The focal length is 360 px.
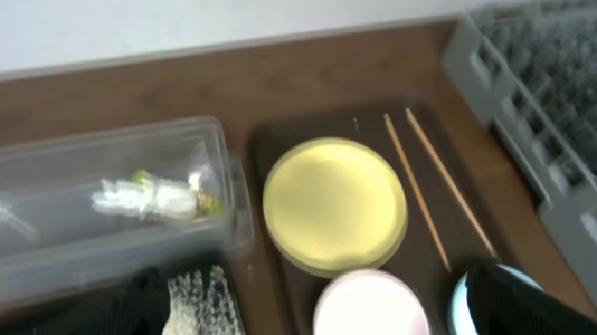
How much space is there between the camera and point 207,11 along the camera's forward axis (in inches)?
22.44

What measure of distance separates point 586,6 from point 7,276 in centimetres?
93.3

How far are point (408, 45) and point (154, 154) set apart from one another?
0.47 m

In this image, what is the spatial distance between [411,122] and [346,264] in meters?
0.25

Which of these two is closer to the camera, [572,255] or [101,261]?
[101,261]

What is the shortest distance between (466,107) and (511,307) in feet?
1.89

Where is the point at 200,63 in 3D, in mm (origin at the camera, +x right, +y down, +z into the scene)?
(-164, -176, 612)

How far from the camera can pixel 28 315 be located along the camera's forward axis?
40.0 cm

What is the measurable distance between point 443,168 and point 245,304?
1.067 feet

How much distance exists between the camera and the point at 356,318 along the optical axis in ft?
1.33

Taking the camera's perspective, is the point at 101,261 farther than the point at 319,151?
No

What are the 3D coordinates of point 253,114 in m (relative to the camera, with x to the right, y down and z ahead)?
(-0.069, -0.082, 0.562)

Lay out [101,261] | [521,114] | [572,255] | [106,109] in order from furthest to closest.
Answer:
[106,109] > [521,114] > [572,255] > [101,261]

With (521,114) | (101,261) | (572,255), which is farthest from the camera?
(521,114)

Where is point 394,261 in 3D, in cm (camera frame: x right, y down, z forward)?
(12.0, 11.8, 45.3)

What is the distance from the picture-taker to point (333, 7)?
0.61 metres

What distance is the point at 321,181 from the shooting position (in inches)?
19.76

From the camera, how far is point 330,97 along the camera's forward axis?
582mm

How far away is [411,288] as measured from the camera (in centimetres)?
43.7

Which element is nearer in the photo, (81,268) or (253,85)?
(81,268)

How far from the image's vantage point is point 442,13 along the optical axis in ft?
2.24

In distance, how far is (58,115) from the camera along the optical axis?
553mm

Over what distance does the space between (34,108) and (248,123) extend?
32.3 cm
